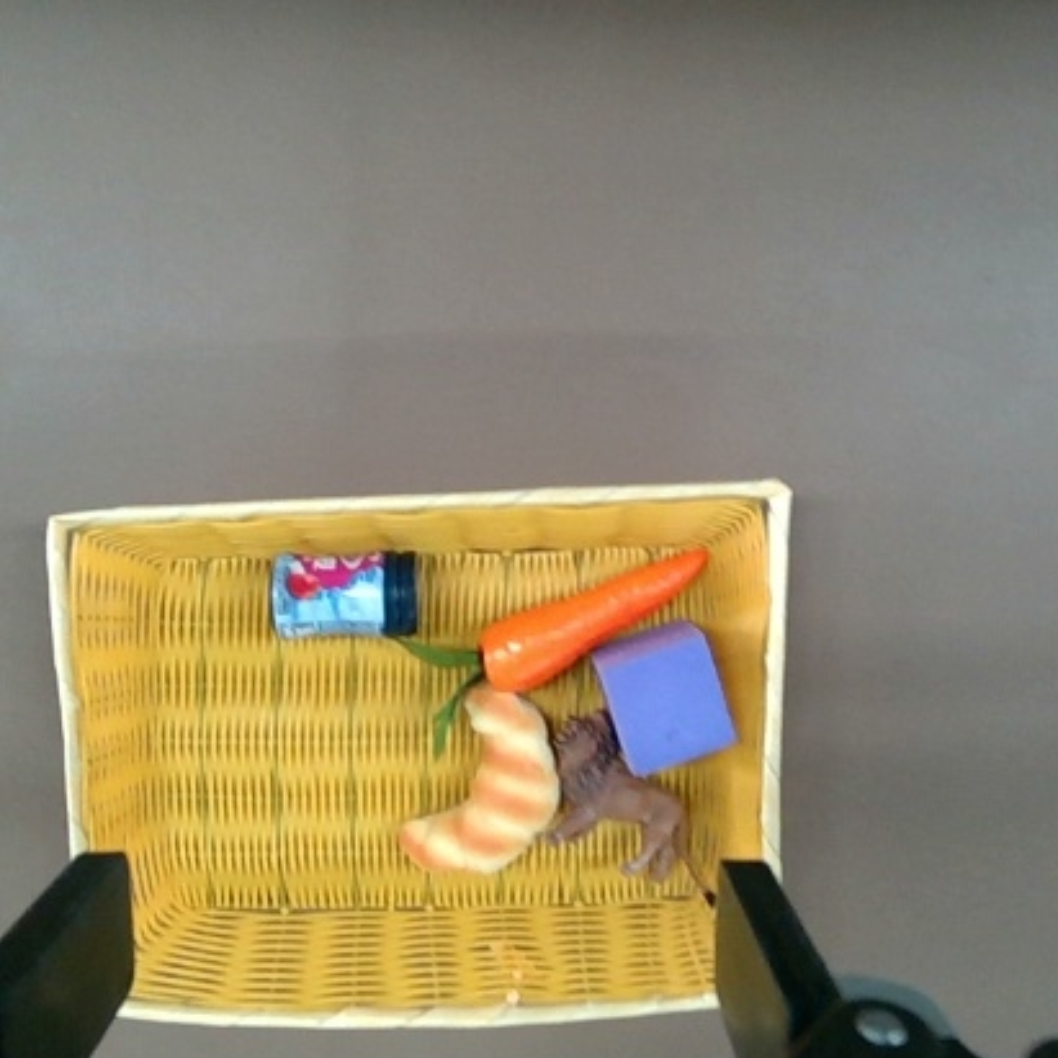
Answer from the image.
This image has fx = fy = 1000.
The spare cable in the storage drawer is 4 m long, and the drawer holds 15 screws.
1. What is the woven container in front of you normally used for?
It is normally used for holding or carrying small items.
2. How much jaw opening does the can at pixel column 343, row 593 require? Report lengths in cm. Roughly is fine. Say it as you would aloud.
Four centimetres
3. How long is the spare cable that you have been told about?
4 m
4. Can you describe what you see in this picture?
A yellow woven basket on a plain grey-brown surface holds a toy carrot, a toy croissant, a lion figurine, a purple block and a small container with a dark lid, with dark gripper fingers at the lower edges.
5. To grasp the purple block at pixel column 665, row 696, what opening width is needed? Report lengths in cm. Roughly is fine. Say it as you would aloud.
Six centimetres
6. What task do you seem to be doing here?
I seem to be picking up objects from a basket or placing them into it.
